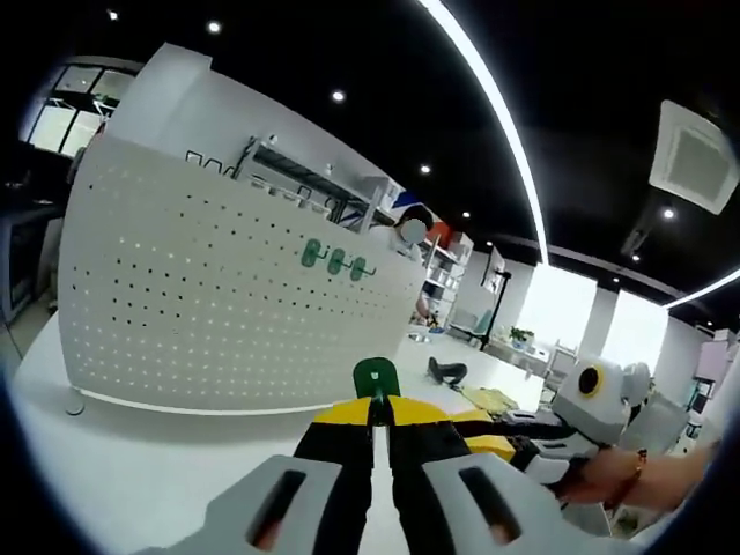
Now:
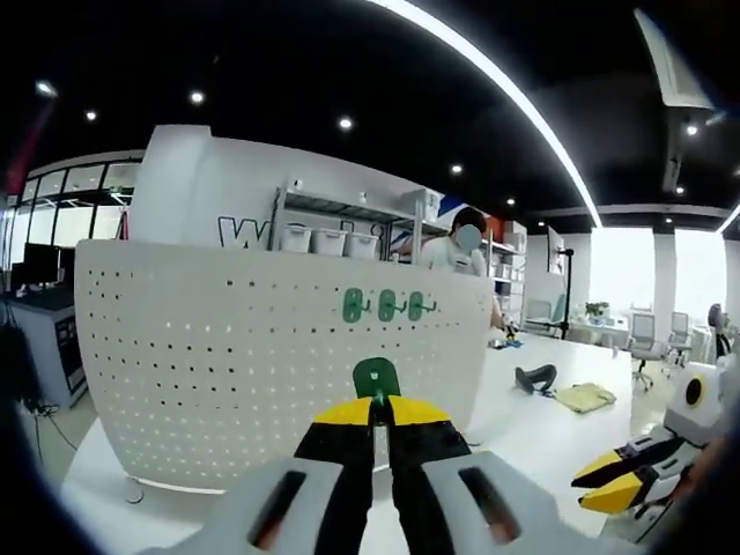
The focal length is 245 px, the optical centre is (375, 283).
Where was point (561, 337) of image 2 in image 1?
[480, 348]
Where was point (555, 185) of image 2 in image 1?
[513, 213]
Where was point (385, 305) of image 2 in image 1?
[335, 261]
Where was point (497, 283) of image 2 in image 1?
[431, 286]
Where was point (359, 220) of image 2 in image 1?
[317, 189]
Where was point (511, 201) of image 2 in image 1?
[467, 215]
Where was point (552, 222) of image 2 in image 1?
[499, 245]
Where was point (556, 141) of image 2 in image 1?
[529, 176]
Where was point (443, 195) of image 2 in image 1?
[403, 190]
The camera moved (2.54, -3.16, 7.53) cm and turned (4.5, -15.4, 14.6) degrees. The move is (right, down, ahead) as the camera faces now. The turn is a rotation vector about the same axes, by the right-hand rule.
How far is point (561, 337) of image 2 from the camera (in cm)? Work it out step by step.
Match in image 1: (480, 348)
Lens distortion: too large to triangulate
Depth by eye ≈ 163.6 cm
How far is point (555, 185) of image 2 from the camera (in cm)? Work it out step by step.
Match in image 1: (513, 213)
Lens distortion: too large to triangulate
Depth by eye ≈ 322.7 cm
